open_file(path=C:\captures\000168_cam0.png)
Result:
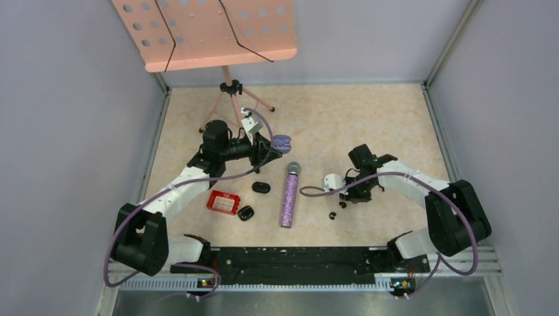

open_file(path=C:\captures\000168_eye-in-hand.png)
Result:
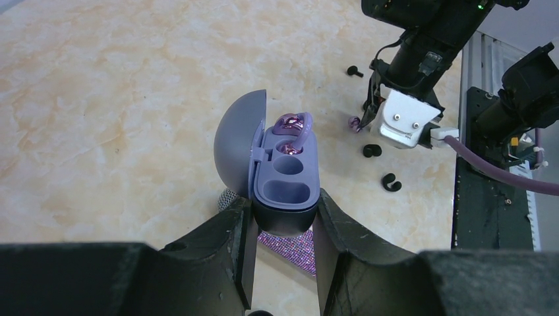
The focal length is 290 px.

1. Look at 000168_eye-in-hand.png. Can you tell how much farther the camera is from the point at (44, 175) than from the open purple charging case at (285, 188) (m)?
0.20 meters
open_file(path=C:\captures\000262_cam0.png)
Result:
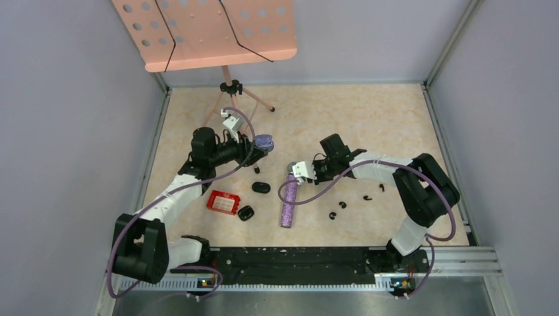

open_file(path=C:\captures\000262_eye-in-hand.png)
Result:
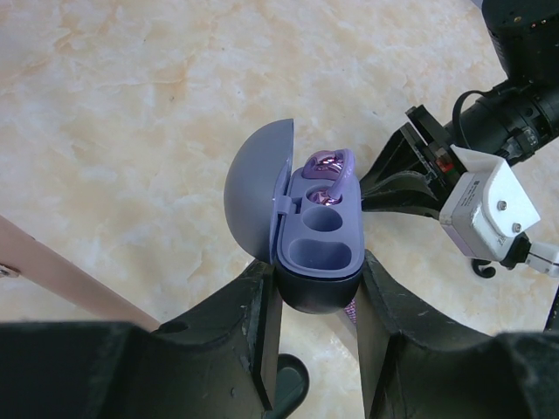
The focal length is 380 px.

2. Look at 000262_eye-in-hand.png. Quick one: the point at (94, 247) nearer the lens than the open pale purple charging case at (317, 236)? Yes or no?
no
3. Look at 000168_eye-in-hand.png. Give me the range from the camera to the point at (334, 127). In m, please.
0.43 meters
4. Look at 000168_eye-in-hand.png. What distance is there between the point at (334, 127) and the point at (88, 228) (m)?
0.34 meters
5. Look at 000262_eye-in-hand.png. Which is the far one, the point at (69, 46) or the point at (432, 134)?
the point at (69, 46)
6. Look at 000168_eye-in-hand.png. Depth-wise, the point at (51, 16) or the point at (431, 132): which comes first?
the point at (431, 132)
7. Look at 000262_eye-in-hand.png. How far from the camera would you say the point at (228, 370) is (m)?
0.05 meters
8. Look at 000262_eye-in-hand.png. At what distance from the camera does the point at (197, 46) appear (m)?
0.39 meters
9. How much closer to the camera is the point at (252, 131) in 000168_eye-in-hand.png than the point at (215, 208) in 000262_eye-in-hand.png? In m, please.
0.21 meters
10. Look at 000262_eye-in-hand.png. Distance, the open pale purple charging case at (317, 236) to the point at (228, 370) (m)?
0.07 meters
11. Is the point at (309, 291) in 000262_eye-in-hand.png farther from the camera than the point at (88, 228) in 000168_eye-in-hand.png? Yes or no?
no
